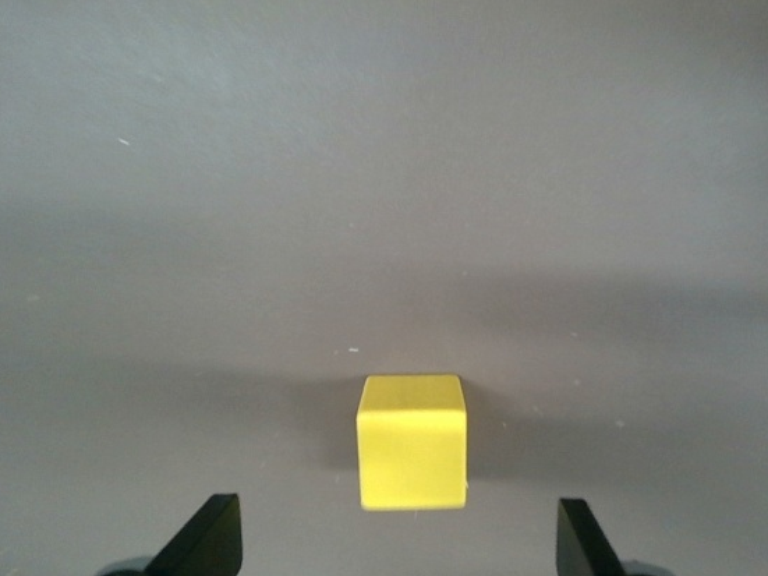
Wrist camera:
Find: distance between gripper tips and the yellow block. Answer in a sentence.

Measured from the fingertips, the yellow block is 8.1 centimetres away.

